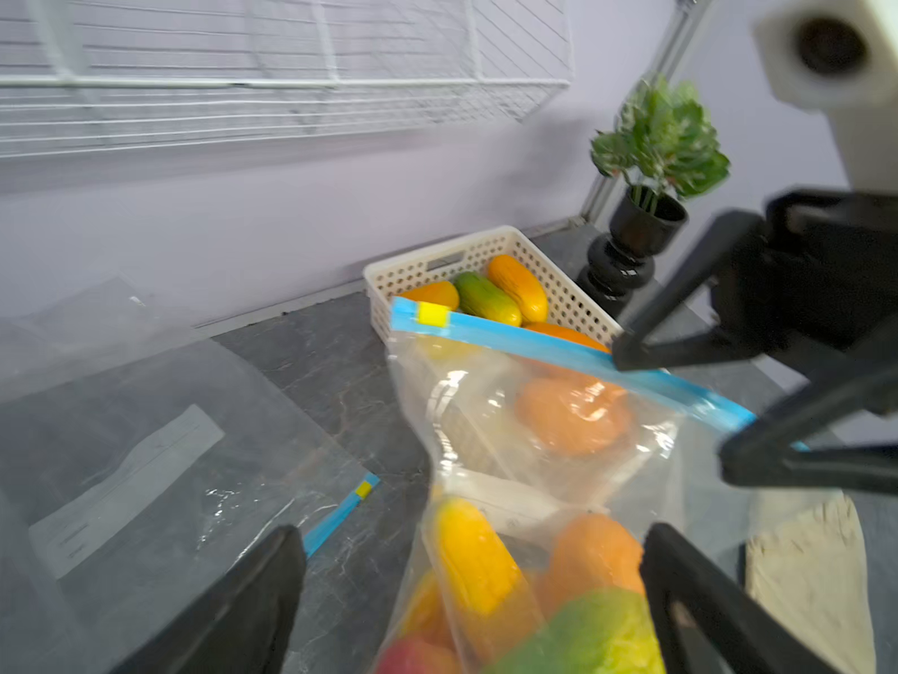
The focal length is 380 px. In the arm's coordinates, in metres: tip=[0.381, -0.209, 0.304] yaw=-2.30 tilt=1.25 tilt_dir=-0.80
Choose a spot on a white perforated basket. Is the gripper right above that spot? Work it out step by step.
White perforated basket: pixel (435, 263)
Spot straight below the gripper: (388, 668)
Gap right in the picture ~ 0.003 m
Gap up in the picture ~ 0.396 m
Picture right, in the arm's axes = (cos(yaw), sin(yaw)) = (cos(-2.30), sin(-2.30)) = (-0.666, -0.746)
Picture up, in the arm's axes = (-sin(yaw), cos(yaw)) = (0.746, -0.666)
Move = gap right * picture right + gap up * picture up = 0.003 * (-0.666, -0.746) + 0.396 * (0.746, -0.666) = (0.293, -0.266) m
New position = tip + move = (0.381, -0.209) + (0.293, -0.266) = (0.674, -0.475) m
Length of the move = sqrt(0.293**2 + (-0.266)**2) = 0.396 m
Lined up (within 0.02 m)? 0.396 >= 0.02, so no
